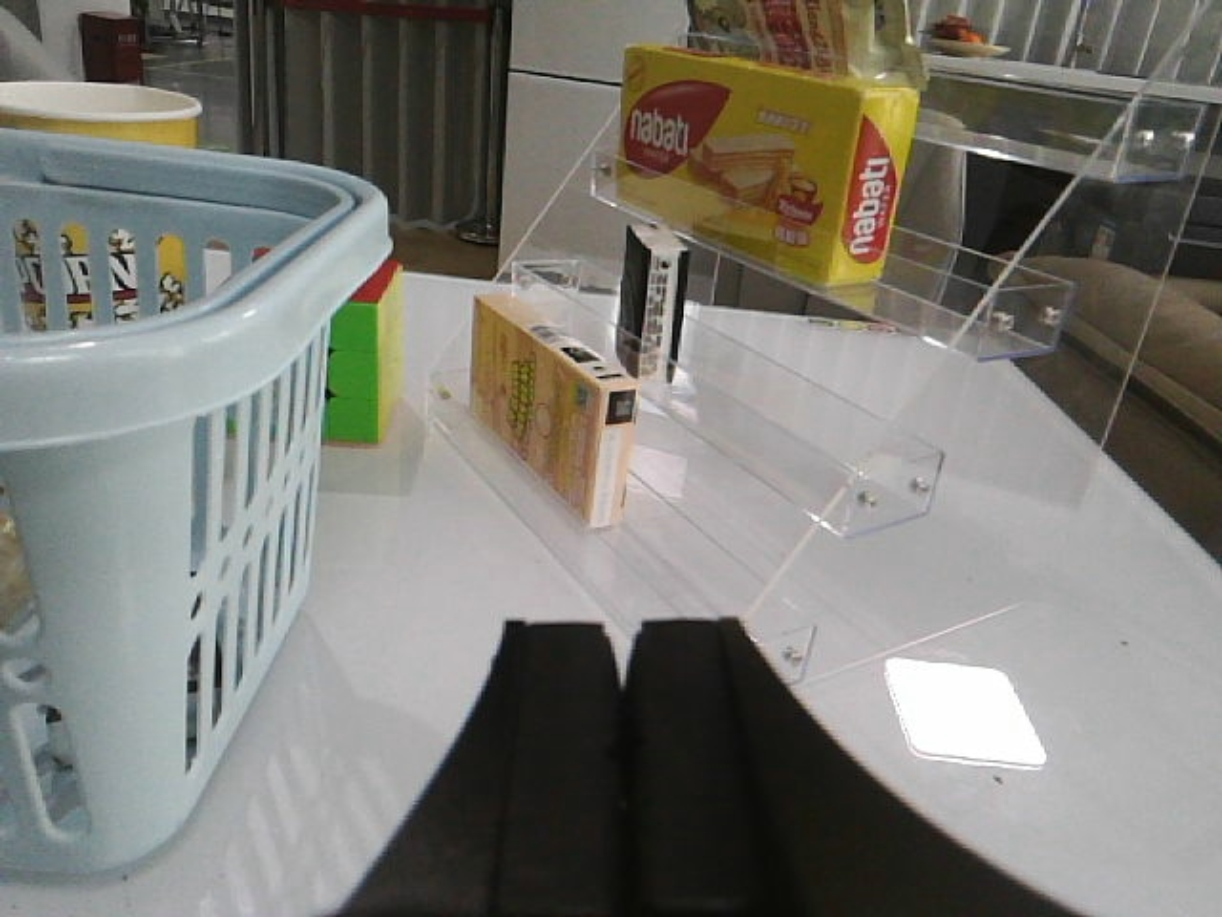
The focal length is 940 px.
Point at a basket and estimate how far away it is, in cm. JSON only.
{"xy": [174, 365], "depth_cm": 20.5}
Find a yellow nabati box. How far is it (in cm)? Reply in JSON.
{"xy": [774, 155], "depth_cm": 46.9}
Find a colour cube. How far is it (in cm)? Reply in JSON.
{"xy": [365, 352], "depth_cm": 54.0}
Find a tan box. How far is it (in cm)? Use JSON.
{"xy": [556, 402], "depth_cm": 51.0}
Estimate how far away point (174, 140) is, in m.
0.525
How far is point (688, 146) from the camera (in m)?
0.526
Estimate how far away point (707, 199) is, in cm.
52.0
